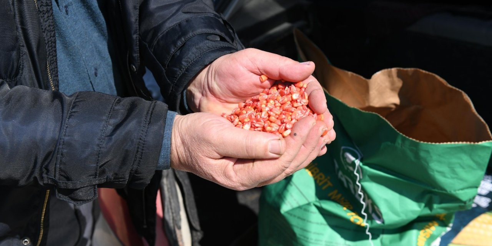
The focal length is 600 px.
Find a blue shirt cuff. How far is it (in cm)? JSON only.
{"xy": [166, 142], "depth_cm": 62.4}
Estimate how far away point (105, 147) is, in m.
0.587
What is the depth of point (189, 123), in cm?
63.7
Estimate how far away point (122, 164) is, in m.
0.597
